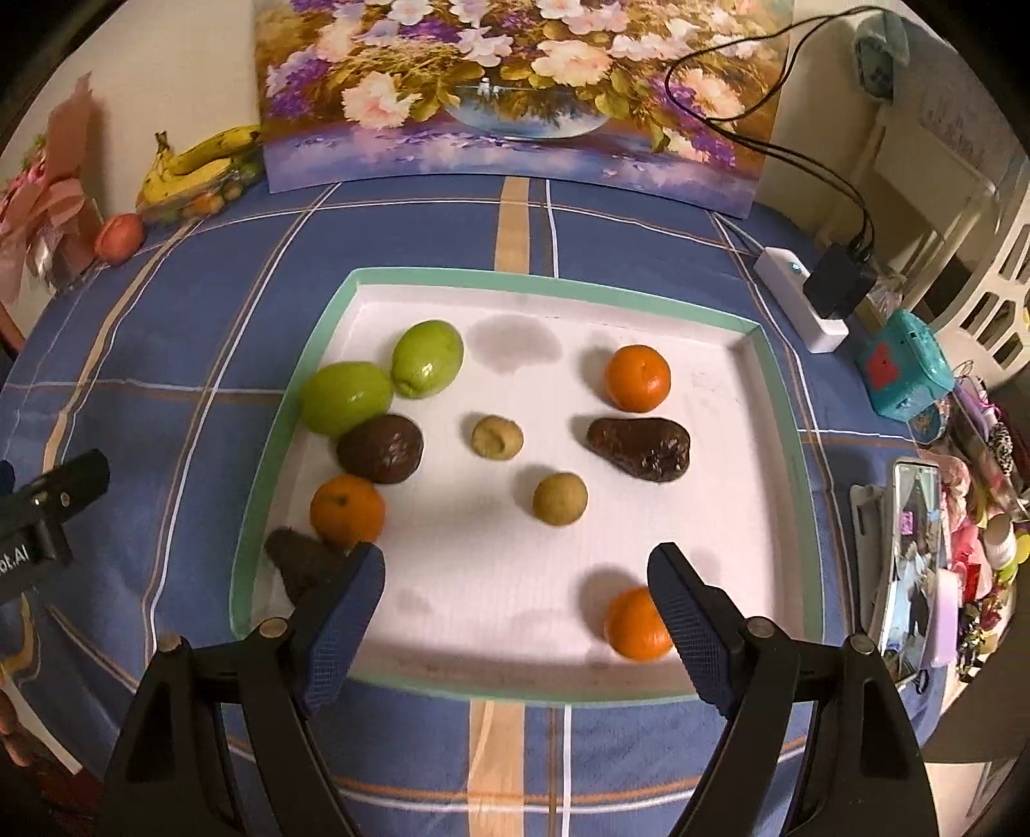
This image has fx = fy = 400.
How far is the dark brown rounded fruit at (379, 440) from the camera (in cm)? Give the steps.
Real size ≈ 3.4 cm
Edge pixels: (379, 414), (379, 484)
Size in pixels = 484 - 414 = 70 px
Depth = focal length × real size / size in pixels = 400 × 3.4 / 70 = 19.4 cm
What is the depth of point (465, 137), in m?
0.32
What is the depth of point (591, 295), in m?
0.24
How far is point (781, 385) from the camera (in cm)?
21.5
